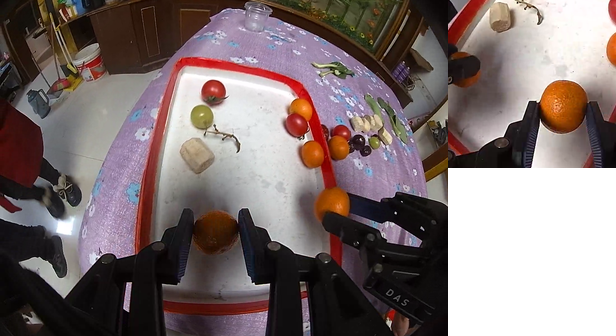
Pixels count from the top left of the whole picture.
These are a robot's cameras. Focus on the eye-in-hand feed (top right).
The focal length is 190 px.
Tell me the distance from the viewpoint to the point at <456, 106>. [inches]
8.5 inches
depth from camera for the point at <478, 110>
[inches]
8.1 inches
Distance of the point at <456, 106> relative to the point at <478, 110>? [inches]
1.3 inches
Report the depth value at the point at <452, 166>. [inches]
2.8 inches
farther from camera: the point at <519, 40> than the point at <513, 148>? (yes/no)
yes
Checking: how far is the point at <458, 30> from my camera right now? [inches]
8.7 inches
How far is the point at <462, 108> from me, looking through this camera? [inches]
8.4 inches
